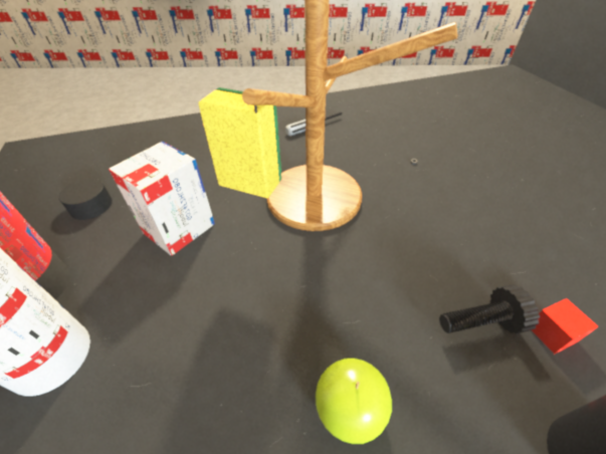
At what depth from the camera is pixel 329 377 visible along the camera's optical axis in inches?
10.64

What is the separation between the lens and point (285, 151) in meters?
0.594

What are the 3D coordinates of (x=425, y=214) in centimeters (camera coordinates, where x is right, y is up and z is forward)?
(17.9, 1.9, 47.4)

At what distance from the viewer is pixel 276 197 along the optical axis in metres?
0.484

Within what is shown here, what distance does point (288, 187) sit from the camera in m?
0.500

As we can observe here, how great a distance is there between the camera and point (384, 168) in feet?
1.816

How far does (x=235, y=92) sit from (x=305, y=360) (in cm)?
26.9

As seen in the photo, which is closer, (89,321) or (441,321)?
(441,321)

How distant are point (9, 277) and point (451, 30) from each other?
419 millimetres

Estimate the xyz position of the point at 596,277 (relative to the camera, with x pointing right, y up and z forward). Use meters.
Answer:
(0.354, -0.061, 0.395)

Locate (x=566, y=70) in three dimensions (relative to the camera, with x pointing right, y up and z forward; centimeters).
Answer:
(59.8, 35.5, 74.1)

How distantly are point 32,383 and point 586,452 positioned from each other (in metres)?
0.456

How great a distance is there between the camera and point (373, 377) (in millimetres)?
266

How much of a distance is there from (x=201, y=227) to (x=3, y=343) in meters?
0.234

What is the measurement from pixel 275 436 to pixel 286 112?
595mm

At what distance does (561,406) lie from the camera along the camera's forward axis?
29.9 centimetres

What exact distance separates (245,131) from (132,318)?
0.816ft

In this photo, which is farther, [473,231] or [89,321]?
[473,231]

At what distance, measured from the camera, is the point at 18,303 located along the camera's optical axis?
0.841ft

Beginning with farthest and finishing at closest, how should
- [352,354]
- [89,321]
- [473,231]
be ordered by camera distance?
[473,231]
[89,321]
[352,354]

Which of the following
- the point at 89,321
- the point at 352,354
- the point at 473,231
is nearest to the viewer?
the point at 352,354

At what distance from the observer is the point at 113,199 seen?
19.96 inches

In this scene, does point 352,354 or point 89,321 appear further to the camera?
point 89,321
